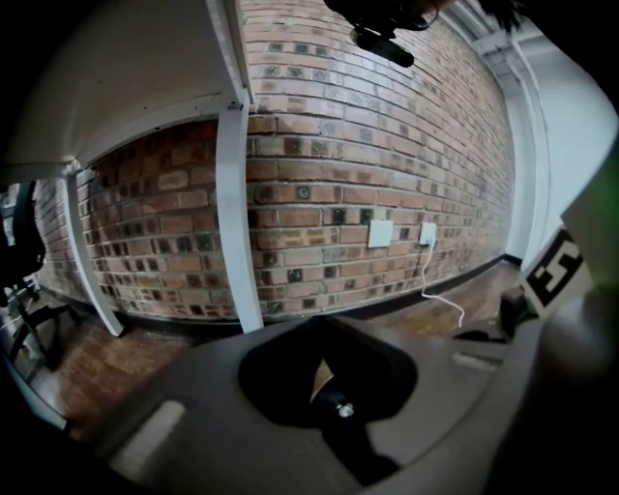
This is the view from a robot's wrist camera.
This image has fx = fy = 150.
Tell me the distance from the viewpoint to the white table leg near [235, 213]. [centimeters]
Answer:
~25.8cm
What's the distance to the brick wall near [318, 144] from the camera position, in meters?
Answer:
~0.329m
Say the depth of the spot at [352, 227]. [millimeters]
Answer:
~418mm
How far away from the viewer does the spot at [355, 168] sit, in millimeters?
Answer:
~368mm
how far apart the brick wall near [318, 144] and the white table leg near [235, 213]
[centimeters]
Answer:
~26.6cm
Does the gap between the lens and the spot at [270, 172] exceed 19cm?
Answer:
Yes
